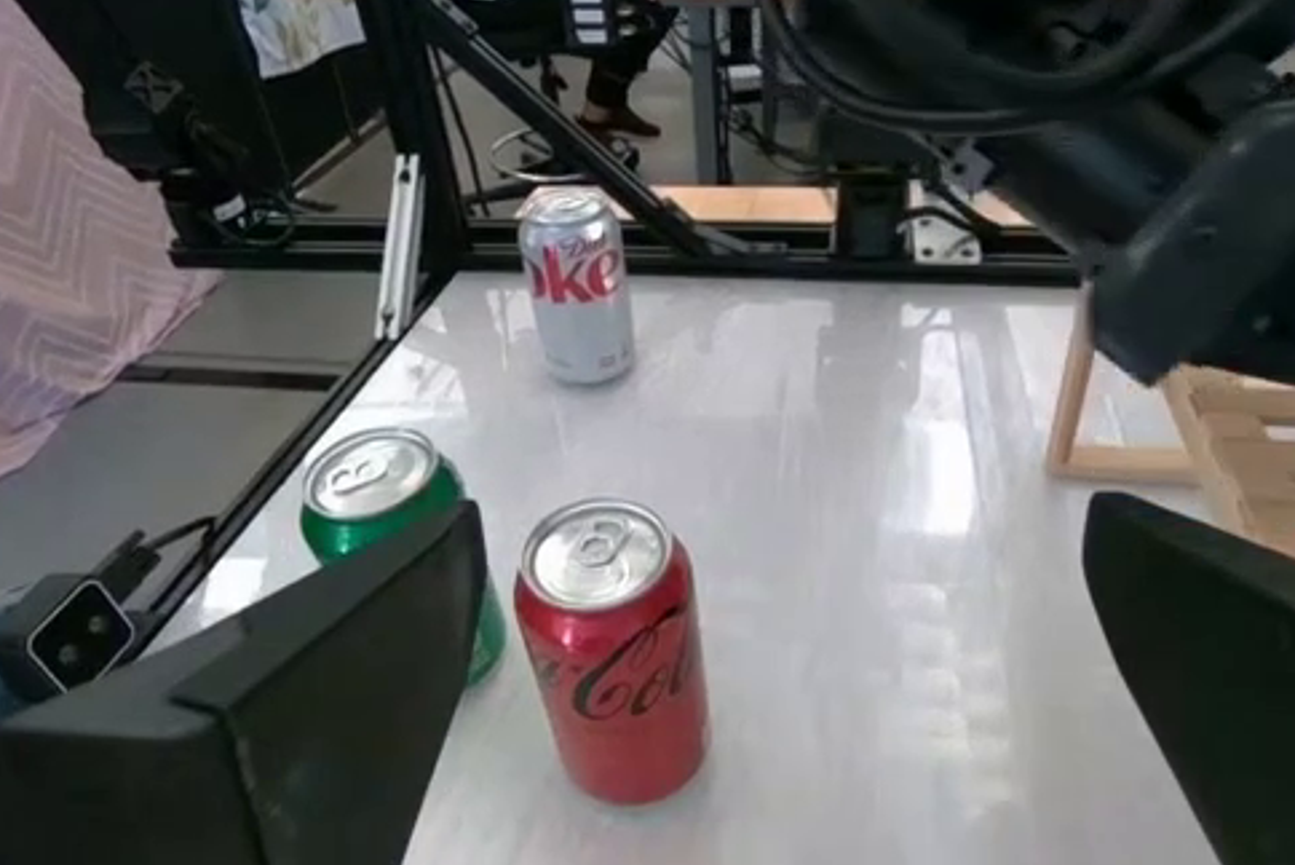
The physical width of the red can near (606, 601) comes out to 6 centimetres.
